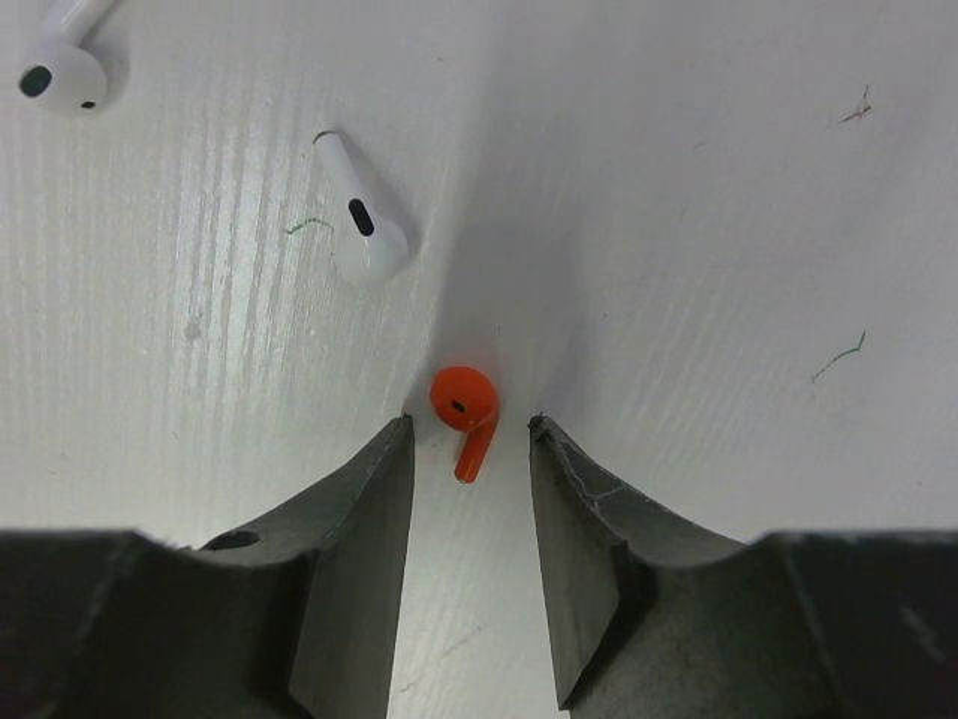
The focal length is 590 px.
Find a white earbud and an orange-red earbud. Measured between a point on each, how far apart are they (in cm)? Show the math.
White earbud: pixel (62, 78), depth: about 10.7 cm
Orange-red earbud: pixel (464, 397), depth: about 14.6 cm
Gap in the image plane: about 9.6 cm
Depth gap = 14.6 - 10.7 = 3.9 cm
Total distance = sqrt(gap in the image plane^2 + depth gap^2) = sqrt(9.6^2 + 3.9^2) = 10.4 cm
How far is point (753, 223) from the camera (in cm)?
13.6
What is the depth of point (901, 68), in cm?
12.4
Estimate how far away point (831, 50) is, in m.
0.123
